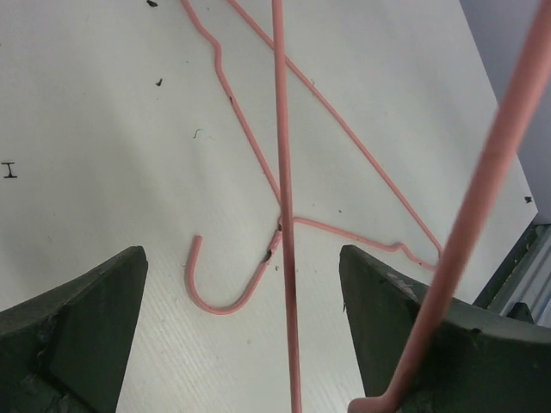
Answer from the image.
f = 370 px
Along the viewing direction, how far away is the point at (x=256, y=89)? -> 0.312m.
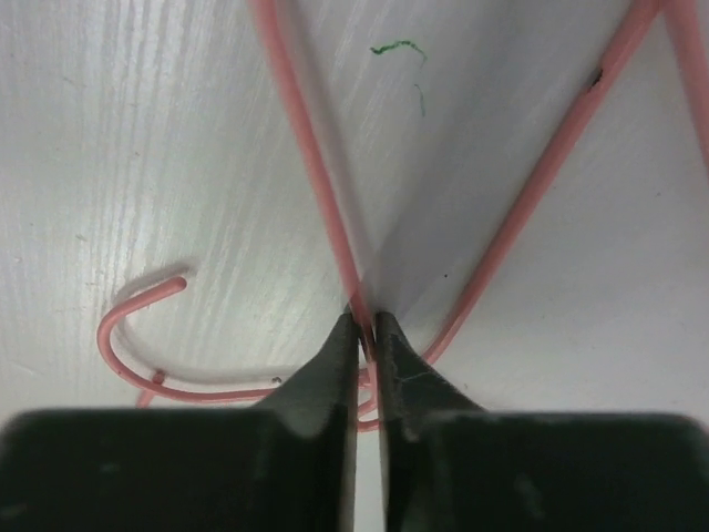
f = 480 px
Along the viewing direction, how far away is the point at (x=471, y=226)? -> 0.122m.
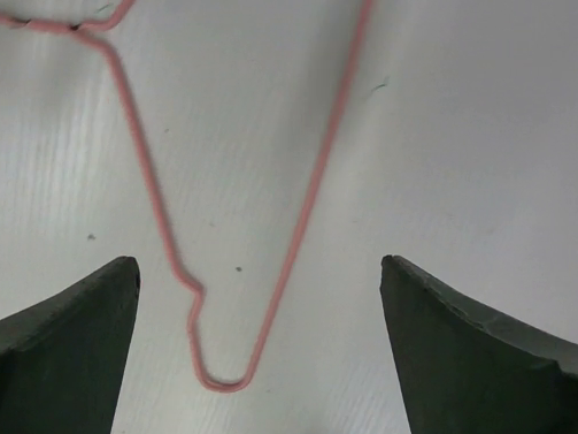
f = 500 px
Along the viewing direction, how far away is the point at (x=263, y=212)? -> 0.272m.
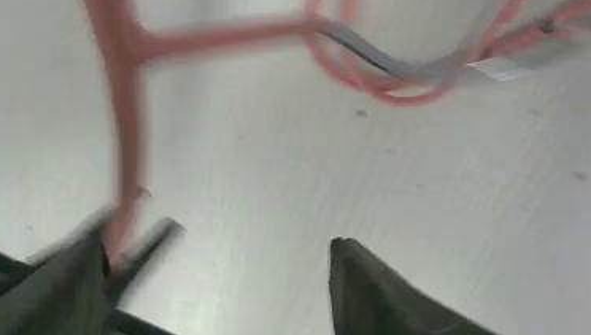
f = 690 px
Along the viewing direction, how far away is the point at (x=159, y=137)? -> 0.340m.
